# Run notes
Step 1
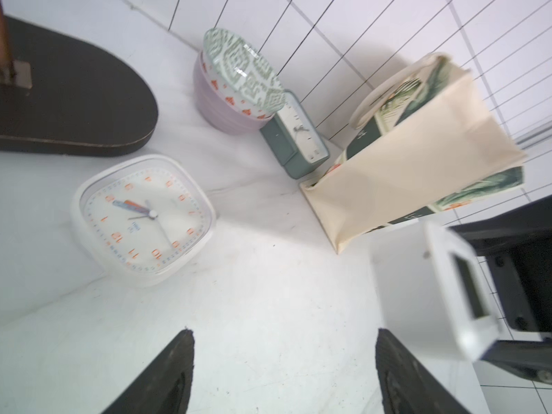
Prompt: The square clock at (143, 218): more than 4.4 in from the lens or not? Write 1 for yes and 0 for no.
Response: 1

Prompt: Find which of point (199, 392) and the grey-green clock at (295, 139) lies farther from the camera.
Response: the grey-green clock at (295, 139)

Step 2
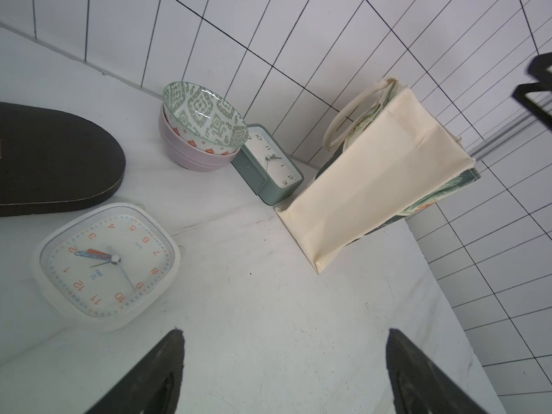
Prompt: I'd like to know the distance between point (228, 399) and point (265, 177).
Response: 10.9 in

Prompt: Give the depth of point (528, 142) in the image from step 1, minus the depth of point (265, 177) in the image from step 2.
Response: 9.5 in

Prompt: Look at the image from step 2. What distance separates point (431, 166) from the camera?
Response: 11.4 in

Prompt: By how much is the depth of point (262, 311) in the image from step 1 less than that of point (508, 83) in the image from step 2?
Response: 10.8 in

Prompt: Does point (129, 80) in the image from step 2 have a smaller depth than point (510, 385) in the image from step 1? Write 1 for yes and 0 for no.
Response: 1

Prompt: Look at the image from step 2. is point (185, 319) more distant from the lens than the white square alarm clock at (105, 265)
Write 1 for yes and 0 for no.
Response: 1

